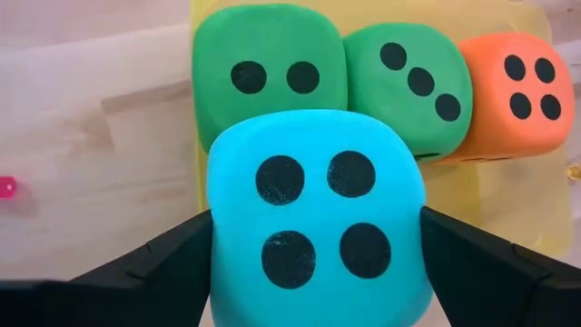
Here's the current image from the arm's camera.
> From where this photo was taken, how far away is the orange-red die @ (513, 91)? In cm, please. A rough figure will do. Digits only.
17
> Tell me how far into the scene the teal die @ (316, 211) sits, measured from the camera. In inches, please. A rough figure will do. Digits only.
4
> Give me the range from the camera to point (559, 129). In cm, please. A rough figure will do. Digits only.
17
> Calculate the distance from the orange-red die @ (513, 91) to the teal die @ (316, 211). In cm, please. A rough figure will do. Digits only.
16
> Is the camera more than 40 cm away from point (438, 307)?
no
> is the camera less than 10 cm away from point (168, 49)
no
